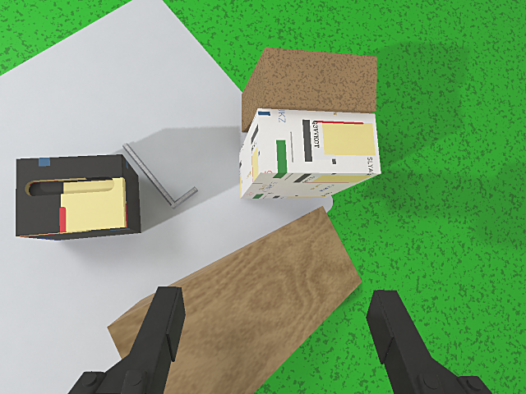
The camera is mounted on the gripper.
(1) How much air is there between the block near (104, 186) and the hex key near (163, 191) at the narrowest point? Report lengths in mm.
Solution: 5 millimeters
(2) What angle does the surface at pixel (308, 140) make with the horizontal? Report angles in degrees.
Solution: 0°
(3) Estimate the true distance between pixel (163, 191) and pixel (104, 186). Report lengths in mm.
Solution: 60 millimeters
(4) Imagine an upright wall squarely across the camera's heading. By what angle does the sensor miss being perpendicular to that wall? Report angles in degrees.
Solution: 15°
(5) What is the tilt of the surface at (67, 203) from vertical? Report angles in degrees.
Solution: 90°
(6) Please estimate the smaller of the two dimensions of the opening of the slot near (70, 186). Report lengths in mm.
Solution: 9 millimeters
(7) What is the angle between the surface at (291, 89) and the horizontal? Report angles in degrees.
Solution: 12°
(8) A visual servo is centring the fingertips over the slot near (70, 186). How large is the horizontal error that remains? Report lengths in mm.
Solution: 131 millimeters
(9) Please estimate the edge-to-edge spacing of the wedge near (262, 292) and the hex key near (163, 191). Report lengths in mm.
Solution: 53 millimeters
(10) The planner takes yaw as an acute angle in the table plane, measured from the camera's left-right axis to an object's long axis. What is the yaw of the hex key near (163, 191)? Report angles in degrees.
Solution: 50°
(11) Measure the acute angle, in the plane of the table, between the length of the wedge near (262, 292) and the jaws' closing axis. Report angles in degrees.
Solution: 28°
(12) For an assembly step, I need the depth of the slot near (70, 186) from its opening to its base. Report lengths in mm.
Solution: 4 millimeters
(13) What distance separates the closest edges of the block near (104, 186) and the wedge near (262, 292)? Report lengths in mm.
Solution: 47 millimeters
